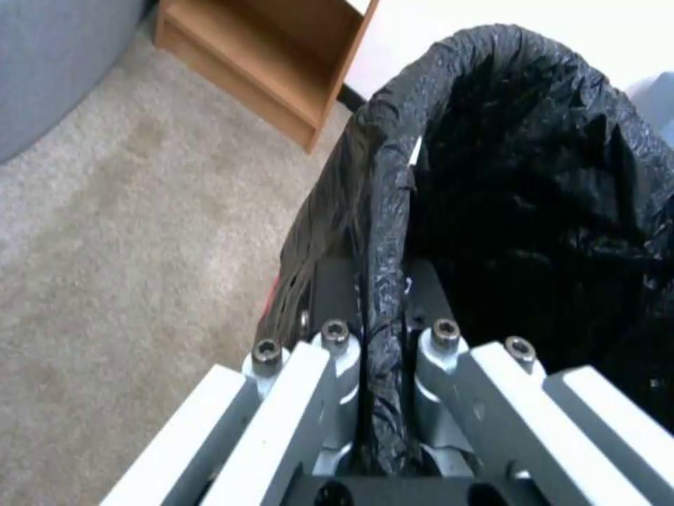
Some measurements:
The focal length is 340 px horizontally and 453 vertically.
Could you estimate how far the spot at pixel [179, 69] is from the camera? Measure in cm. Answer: 74.8
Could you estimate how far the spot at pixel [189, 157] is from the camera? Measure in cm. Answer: 63.8
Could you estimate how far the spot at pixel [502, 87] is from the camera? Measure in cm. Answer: 16.3
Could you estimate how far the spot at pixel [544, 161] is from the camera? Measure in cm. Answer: 19.7
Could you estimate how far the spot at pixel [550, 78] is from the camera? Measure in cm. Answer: 16.5
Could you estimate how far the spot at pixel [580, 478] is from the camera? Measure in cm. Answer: 5.3
